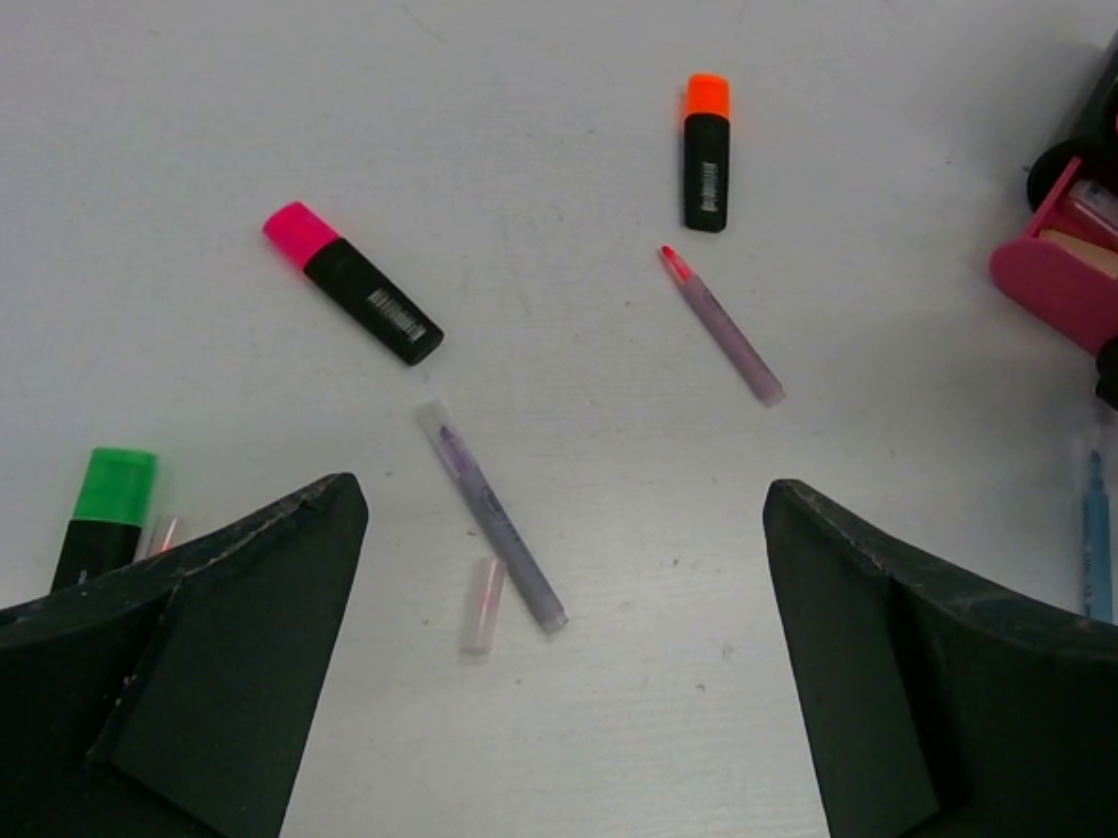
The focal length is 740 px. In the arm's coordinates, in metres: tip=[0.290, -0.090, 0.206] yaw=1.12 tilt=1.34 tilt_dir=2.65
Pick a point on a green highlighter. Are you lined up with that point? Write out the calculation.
Green highlighter: at (104, 512)
Where the gripper would land if lowered vertically: (503, 638)
Error right in the picture ≈ -0.168 m
Error up in the picture ≈ 0.043 m
Picture right, in the arm's axes = (cos(yaw), sin(yaw)) = (cos(1.12), sin(1.12)) = (0.436, 0.900)
Picture up, in the arm's axes = (-sin(yaw), cos(yaw)) = (-0.900, 0.436)
Move = error right * picture right + error up * picture up = -0.168 * (0.436, 0.900) + 0.043 * (-0.900, 0.436) = (-0.112, -0.132) m
New position = tip + move = (0.290, -0.090) + (-0.112, -0.132) = (0.178, -0.222) m
Distance to move = sqrt((-0.112)^2 + (-0.132)^2) = 0.173 m
Lined up (within 0.02 m)? 0.173 >= 0.02, so no
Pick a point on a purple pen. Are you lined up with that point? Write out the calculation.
Purple pen: at (493, 513)
Where the gripper would land if lowered vertically: (503, 638)
Error right in the picture ≈ -0.007 m
Error up in the picture ≈ 0.054 m
Picture right, in the arm's axes = (cos(yaw), sin(yaw)) = (cos(1.12), sin(1.12)) = (0.436, 0.900)
Picture up, in the arm's axes = (-sin(yaw), cos(yaw)) = (-0.900, 0.436)
Move = error right * picture right + error up * picture up = -0.007 * (0.436, 0.900) + 0.054 * (-0.900, 0.436) = (-0.052, 0.017) m
New position = tip + move = (0.290, -0.090) + (-0.052, 0.017) = (0.238, -0.073) m
Distance to move = sqrt((-0.052)^2 + 0.017^2) = 0.055 m
Lined up (within 0.02 m)? 0.055 >= 0.02, so no
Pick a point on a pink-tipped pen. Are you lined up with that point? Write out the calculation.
Pink-tipped pen: at (722, 324)
Where the gripper would land if lowered vertically: (503, 638)
Error right in the picture ≈ 0.105 m
Error up in the picture ≈ 0.161 m
Picture right, in the arm's axes = (cos(yaw), sin(yaw)) = (cos(1.12), sin(1.12)) = (0.436, 0.900)
Picture up, in the arm's axes = (-sin(yaw), cos(yaw)) = (-0.900, 0.436)
Move = error right * picture right + error up * picture up = 0.105 * (0.436, 0.900) + 0.161 * (-0.900, 0.436) = (-0.099, 0.165) m
New position = tip + move = (0.290, -0.090) + (-0.099, 0.165) = (0.191, 0.075) m
Distance to move = sqrt((-0.099)^2 + 0.165^2) = 0.192 m
Lined up (within 0.02 m)? 0.192 >= 0.02, so no
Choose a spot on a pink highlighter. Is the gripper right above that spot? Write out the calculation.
Pink highlighter: at (354, 284)
Where the gripper would land if lowered vertically: (503, 638)
Error right in the picture ≈ -0.082 m
Error up in the picture ≈ 0.161 m
Picture right, in the arm's axes = (cos(yaw), sin(yaw)) = (cos(1.12), sin(1.12)) = (0.436, 0.900)
Picture up, in the arm's axes = (-sin(yaw), cos(yaw)) = (-0.900, 0.436)
Move = error right * picture right + error up * picture up = -0.082 * (0.436, 0.900) + 0.161 * (-0.900, 0.436) = (-0.181, -0.004) m
New position = tip + move = (0.290, -0.090) + (-0.181, -0.004) = (0.109, -0.094) m
Distance to move = sqrt((-0.181)^2 + (-0.004)^2) = 0.181 m
Lined up (within 0.02 m)? 0.181 >= 0.02, so no
